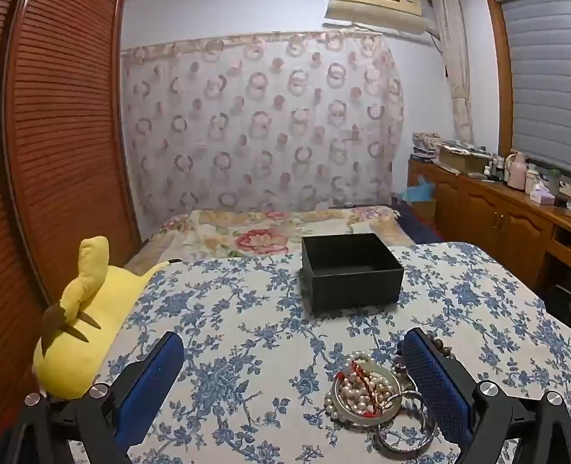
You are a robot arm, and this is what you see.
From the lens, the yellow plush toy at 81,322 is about 0.45 meters away.
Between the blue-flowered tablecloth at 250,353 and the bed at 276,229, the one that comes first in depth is the blue-flowered tablecloth.
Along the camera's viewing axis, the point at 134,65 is 1.70 meters out.
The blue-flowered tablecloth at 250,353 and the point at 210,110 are 2.07 meters apart.
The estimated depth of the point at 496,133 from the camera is 1.54 meters.
